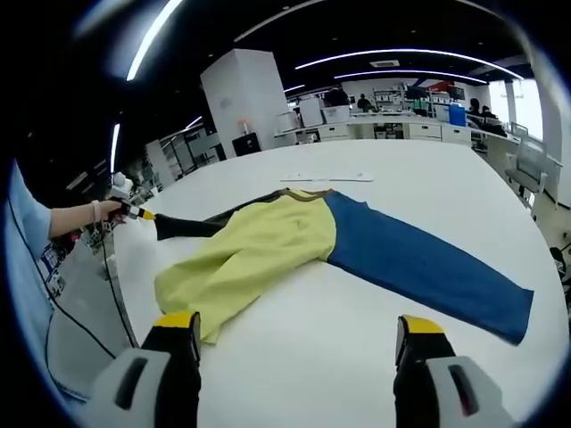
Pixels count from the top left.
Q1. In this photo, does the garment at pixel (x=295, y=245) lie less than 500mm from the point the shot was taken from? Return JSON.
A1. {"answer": true}

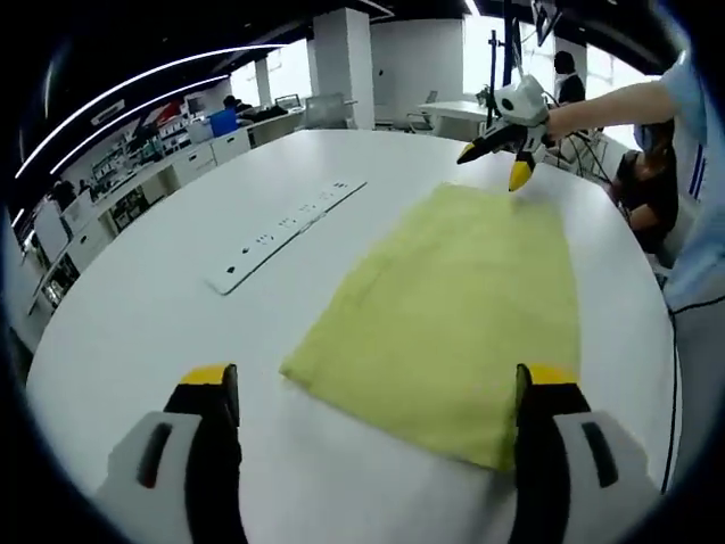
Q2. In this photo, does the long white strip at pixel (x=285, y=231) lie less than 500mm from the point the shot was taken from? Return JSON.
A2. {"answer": true}

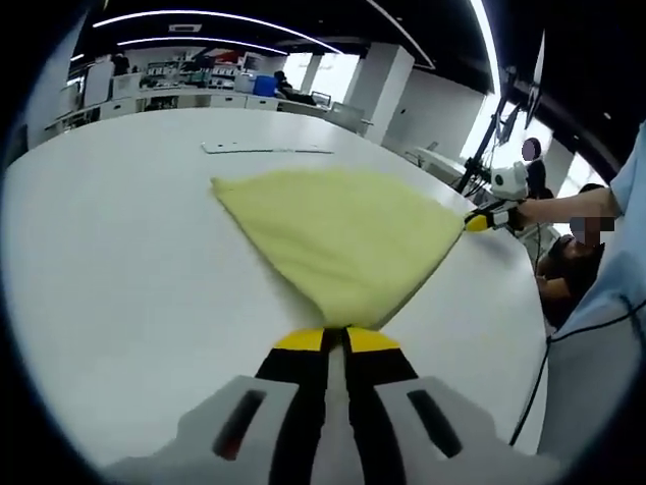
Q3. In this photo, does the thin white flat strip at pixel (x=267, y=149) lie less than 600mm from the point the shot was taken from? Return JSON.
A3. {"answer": true}

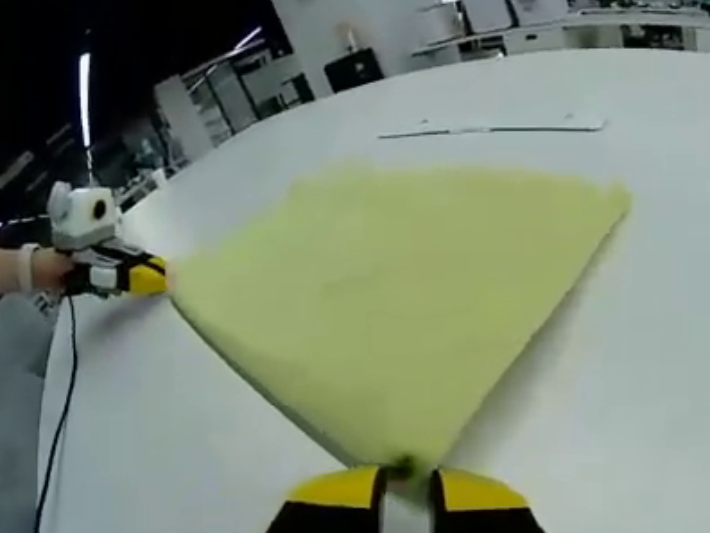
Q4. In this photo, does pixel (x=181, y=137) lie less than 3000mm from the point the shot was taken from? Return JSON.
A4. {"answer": false}

